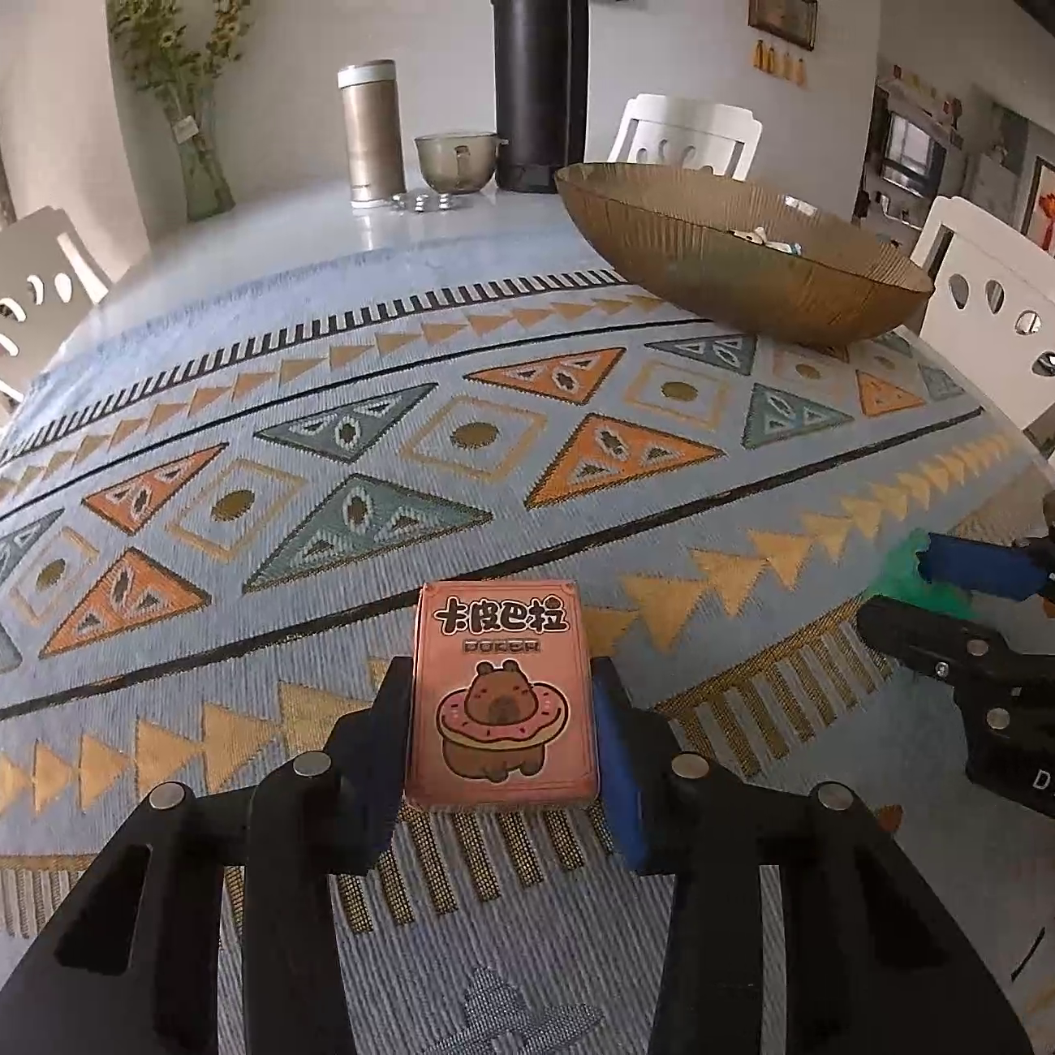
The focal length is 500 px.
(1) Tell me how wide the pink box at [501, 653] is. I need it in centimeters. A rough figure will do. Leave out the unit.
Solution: 4
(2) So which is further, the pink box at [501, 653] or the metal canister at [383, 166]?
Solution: metal canister
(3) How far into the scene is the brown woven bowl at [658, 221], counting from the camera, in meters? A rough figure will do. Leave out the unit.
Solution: 0.19
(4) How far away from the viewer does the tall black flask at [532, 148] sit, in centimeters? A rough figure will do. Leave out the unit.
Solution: 46
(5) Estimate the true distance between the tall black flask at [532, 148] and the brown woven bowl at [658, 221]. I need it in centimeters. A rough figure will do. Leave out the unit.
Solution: 42
